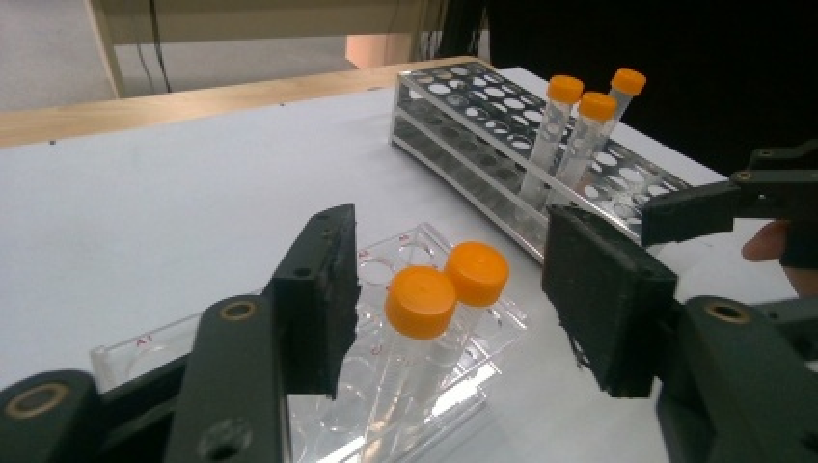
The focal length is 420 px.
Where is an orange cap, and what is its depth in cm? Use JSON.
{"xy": [421, 298], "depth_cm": 12.4}
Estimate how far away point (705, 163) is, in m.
1.024
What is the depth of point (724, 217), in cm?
18.9
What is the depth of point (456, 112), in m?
0.336
